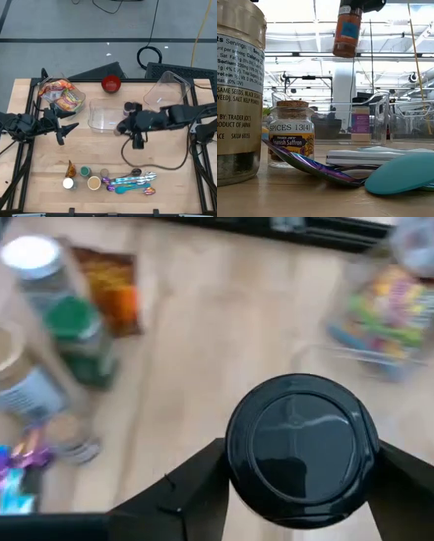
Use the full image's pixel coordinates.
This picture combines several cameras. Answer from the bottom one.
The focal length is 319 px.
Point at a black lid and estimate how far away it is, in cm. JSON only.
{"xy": [244, 474], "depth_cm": 8.9}
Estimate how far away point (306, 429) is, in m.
0.092
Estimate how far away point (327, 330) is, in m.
0.476
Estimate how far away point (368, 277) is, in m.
0.421
